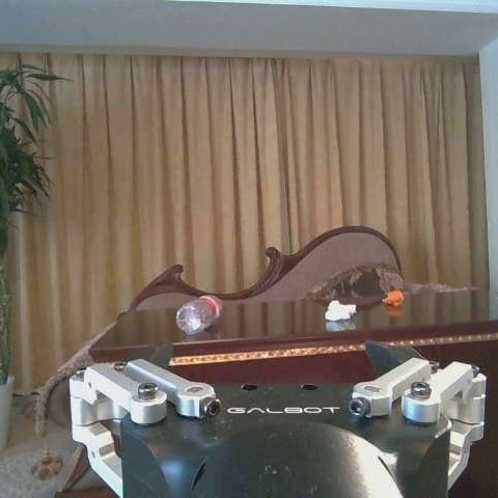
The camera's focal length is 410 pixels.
For the bottle, the width is 66 mm.
The distance between the camera and the bottle comes out to 851 mm.
